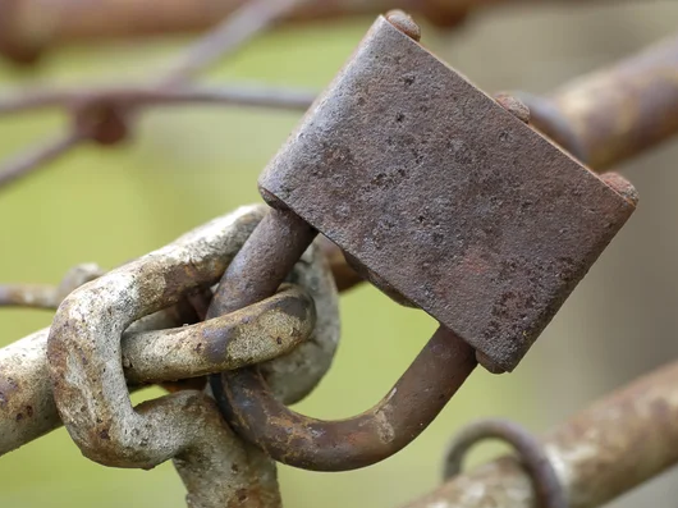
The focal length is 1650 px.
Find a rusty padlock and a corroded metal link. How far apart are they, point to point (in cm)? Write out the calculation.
Rusty padlock: at (417, 236), depth ≈ 25.0 cm
Corroded metal link: at (143, 297), depth ≈ 25.1 cm
Offset across the image ≈ 4.3 cm
Depth offset = 25.1 - 25.0 = 0.1 cm
Distance = √(offset across the image² + depth offset²) = √(4.3² + 0.1²) = 4.3 cm
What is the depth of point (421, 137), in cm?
24.9
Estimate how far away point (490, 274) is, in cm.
24.9
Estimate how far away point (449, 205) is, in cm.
25.0
